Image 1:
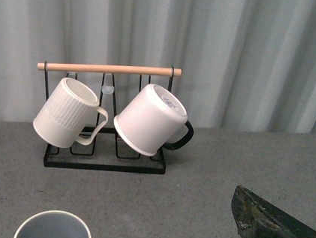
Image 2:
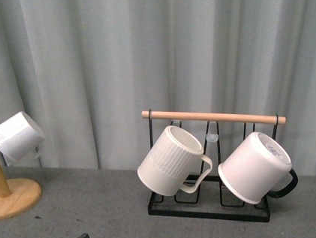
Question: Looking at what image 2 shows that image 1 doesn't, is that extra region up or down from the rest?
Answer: up

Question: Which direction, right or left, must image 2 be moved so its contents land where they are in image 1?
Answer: left

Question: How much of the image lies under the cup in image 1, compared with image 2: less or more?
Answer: more

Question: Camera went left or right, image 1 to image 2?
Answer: left

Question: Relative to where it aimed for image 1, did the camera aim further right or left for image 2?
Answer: left

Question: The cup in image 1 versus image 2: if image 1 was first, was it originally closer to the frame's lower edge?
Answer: no

